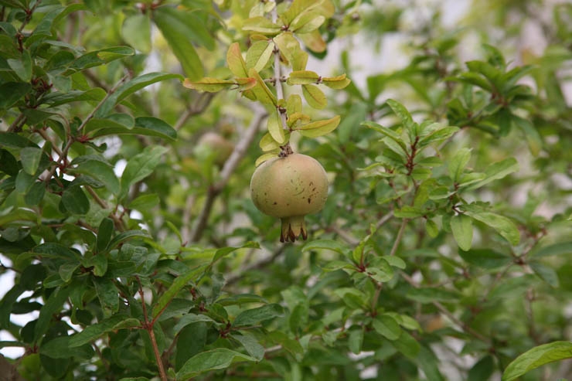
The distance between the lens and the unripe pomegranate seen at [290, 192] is 0.665 m.
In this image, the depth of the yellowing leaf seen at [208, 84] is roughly 0.675 m.
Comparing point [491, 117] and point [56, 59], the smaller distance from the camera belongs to point [56, 59].
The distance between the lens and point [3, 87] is 0.656 m.
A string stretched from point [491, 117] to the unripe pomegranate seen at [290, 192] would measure 0.367 m.
